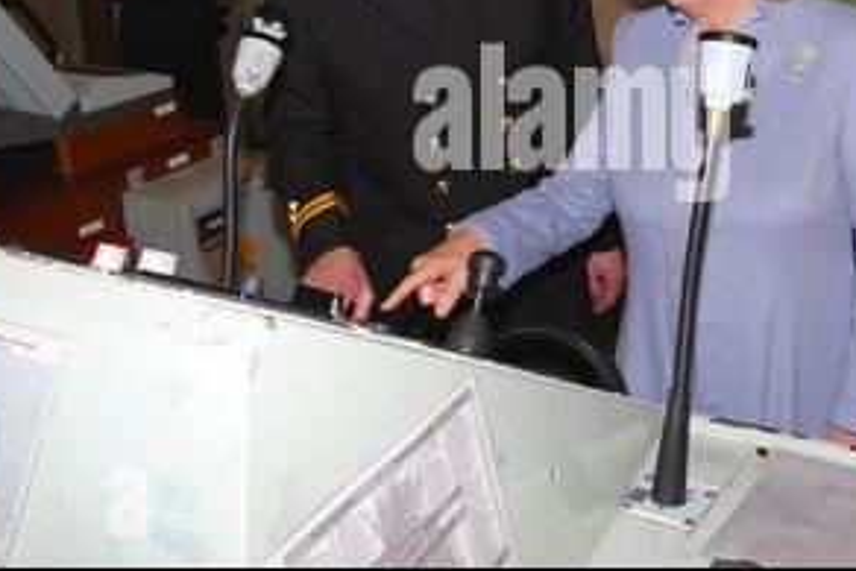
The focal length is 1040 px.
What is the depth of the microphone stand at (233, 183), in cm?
151.6
